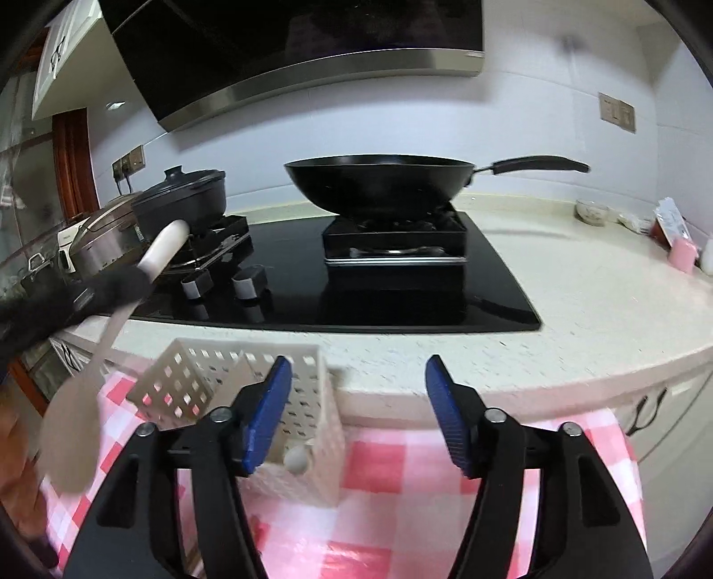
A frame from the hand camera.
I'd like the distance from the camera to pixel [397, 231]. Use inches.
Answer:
About 14.5 inches.
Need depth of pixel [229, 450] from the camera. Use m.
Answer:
Its depth is about 0.067 meters.
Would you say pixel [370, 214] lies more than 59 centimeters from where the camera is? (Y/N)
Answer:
N
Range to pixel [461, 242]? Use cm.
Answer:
Maybe 35.7 centimeters.
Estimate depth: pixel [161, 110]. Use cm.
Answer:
That's 51.3 centimeters.
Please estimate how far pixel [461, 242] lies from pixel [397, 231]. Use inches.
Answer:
Straight line: 3.6 inches.
